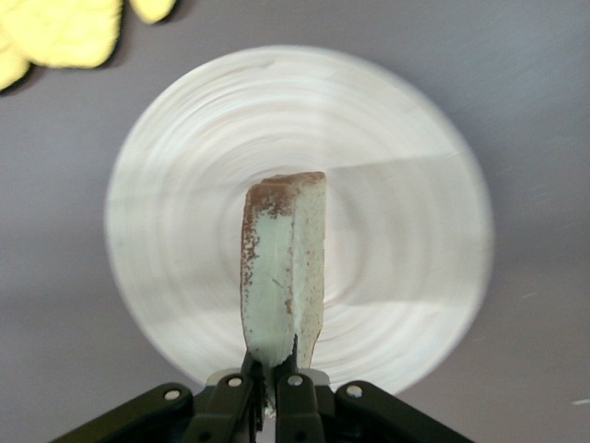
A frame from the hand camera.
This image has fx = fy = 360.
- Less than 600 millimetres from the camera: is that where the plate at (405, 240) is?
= yes
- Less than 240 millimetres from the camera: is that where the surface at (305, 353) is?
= yes
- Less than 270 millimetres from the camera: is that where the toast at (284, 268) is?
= yes
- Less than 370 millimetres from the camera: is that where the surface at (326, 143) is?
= yes
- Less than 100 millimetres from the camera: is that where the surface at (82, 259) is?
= no
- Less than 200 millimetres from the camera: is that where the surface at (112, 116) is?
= no
